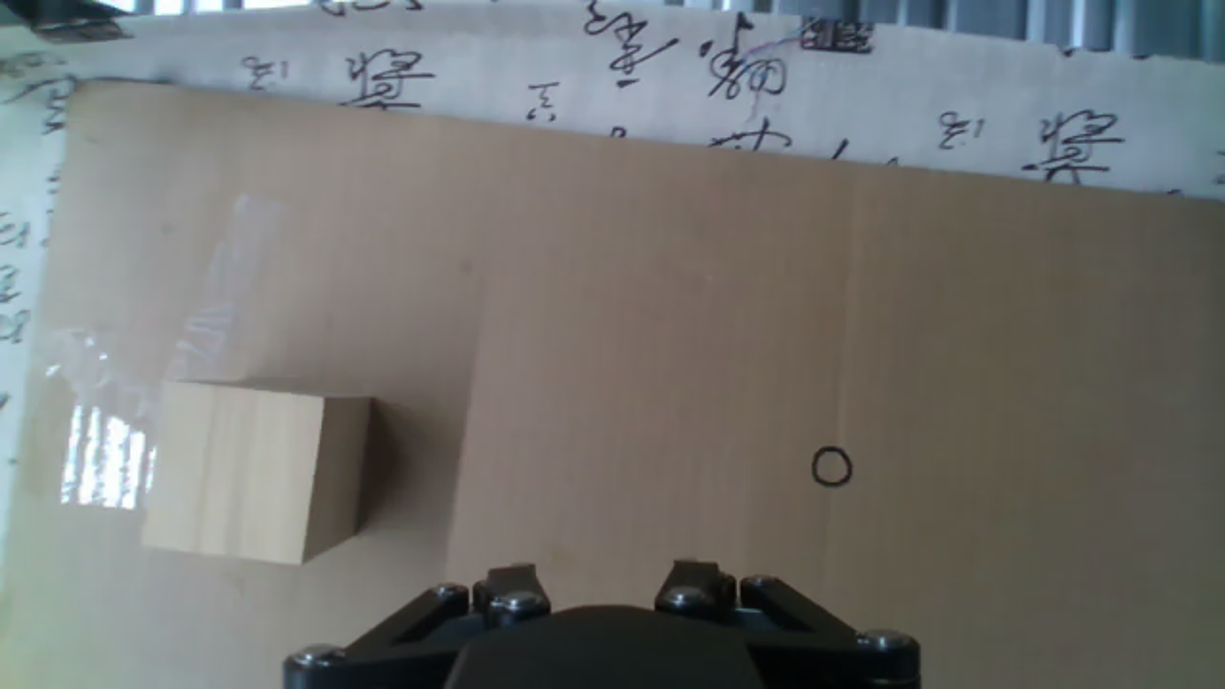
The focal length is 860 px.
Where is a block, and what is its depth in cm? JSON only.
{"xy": [261, 448], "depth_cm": 31.9}
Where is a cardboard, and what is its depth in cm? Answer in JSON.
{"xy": [737, 309], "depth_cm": 36.8}
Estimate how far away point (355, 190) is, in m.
0.385
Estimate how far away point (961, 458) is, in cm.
35.5
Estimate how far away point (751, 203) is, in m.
0.371
